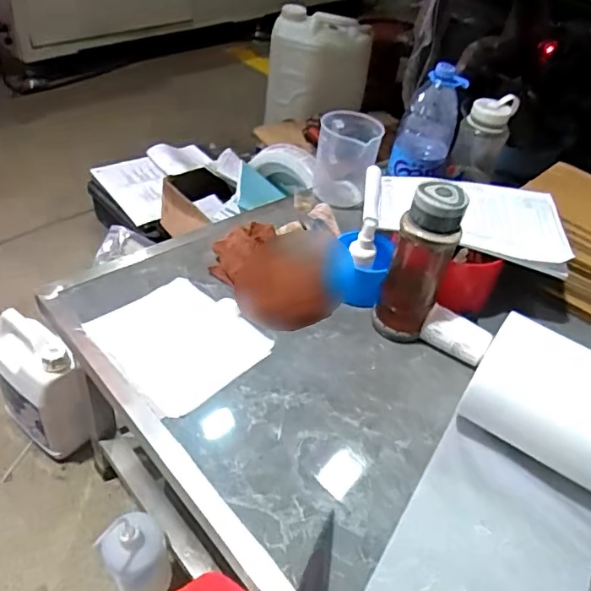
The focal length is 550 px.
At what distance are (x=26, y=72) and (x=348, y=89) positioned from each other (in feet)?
4.176

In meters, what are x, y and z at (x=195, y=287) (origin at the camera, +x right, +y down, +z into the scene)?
(-0.145, -0.012, 0.802)

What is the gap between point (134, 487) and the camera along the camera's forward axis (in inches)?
36.58

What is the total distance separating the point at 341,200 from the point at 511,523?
2.010 ft

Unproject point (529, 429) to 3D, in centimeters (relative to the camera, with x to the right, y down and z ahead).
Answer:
(25.0, 14.3, 59.3)

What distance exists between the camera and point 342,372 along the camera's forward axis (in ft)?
2.379

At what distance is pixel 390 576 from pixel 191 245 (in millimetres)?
559

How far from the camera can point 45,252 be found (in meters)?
1.486

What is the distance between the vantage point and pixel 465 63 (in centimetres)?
132.8

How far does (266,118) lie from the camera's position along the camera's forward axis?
193.4cm

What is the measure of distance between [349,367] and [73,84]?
6.464 feet

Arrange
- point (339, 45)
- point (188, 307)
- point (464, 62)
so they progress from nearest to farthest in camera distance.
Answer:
point (188, 307), point (464, 62), point (339, 45)

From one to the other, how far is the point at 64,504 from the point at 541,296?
0.880m

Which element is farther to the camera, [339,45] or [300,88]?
[300,88]

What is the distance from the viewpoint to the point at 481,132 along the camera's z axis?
3.008 ft

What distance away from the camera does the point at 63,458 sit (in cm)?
105.5

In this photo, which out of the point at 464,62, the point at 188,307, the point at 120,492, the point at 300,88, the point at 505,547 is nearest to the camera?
the point at 505,547

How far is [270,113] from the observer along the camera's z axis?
1937mm

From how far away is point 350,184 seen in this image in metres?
1.045

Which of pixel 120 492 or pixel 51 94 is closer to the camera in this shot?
pixel 120 492

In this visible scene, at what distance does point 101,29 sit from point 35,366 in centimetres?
164.4

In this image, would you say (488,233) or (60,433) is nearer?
(488,233)

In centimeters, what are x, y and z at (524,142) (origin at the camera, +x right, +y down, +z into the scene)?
(58.3, -39.0, 141.1)
